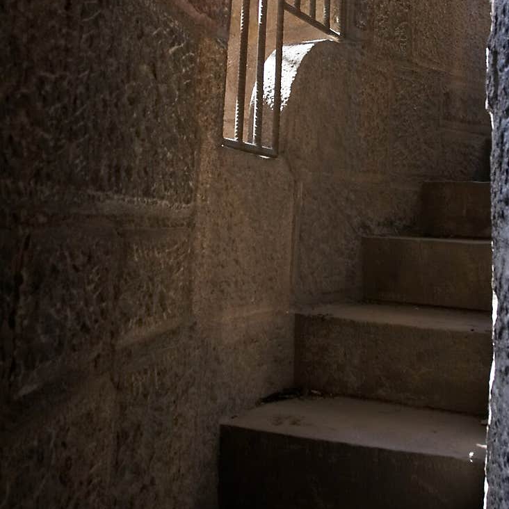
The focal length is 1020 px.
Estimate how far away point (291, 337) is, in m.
2.790
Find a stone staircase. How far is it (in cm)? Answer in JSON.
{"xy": [382, 400], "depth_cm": 266.7}
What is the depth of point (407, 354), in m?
2.654
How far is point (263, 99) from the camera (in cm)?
293.6
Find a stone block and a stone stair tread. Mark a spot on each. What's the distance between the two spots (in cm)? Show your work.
Stone block: at (352, 457), depth ≈ 227.1 cm
Stone stair tread: at (369, 426), depth ≈ 242.1 cm
Gap across the image ≈ 5.4 cm
Depth gap = 242.1 - 227.1 = 15.0 cm
Distance = √(gap across the image² + depth gap²) = √(5.4² + 15.0²) = 15.9 cm
